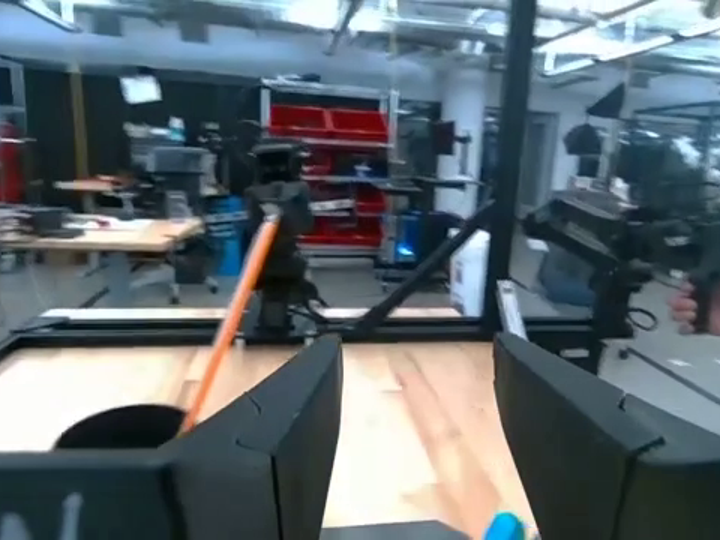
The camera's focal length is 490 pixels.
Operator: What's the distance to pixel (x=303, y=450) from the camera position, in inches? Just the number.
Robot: 3
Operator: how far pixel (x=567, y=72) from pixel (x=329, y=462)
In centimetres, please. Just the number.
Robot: 549
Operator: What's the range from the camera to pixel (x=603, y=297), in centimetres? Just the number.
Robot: 88
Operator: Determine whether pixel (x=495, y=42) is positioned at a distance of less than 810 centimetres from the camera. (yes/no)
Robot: Yes
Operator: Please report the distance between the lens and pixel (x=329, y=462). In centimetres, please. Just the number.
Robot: 9
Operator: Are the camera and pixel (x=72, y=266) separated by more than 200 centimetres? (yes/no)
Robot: Yes
